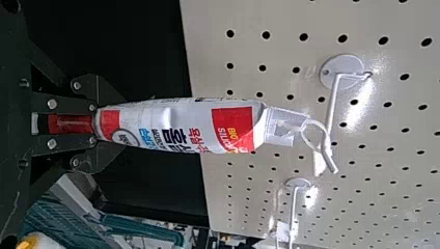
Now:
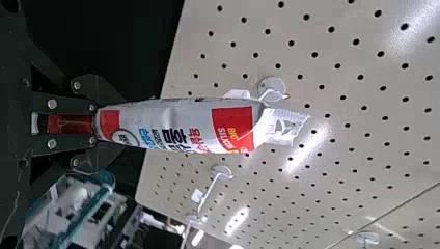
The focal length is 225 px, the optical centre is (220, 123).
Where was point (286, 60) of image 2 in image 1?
[356, 25]
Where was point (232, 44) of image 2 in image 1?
[265, 34]
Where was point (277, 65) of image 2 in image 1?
[341, 38]
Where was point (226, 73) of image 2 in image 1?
[267, 75]
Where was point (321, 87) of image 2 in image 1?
[423, 43]
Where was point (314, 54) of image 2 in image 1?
out of view
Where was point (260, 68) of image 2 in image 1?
[317, 51]
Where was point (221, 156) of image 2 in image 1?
[292, 169]
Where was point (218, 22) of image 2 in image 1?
[236, 13]
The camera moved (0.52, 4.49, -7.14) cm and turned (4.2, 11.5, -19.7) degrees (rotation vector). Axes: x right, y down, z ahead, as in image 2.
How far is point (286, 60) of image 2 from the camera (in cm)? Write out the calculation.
In image 1: (356, 25)
Lens distortion: small
Without the rotation = (356, 25) rotated by (-4.2, -11.5, 19.7) degrees = (318, 90)
Parallax in x = 318 − 286 = 32 px
Pixels from centre = 318 − 220 = 98 px
Depth = (focal length × move right − pixels from centre × move ahead) / parallax = (225 × 0.52 − 98 × (-7.14)) / 32 = (117 − (-699.72)) / 32 = 816.72 / 32 = 25.5 cm
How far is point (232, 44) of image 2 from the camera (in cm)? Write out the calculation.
In image 1: (265, 34)
Lens distortion: small
Without the rotation = (265, 34) rotated by (-4.2, -11.5, 19.7) degrees = (243, 66)
Parallax in y = 66 − 44 = 22 px
Pixels from centre = 66 − 123 = -57 px
Depth = (focal length × move down − pixels from centre × move ahead) / parallax = (225 × 4.49 − (-57) × (-7.14)) / 22 = (1010.25 − 406.98) / 22 = 603.27 / 22 = 27.4 cm
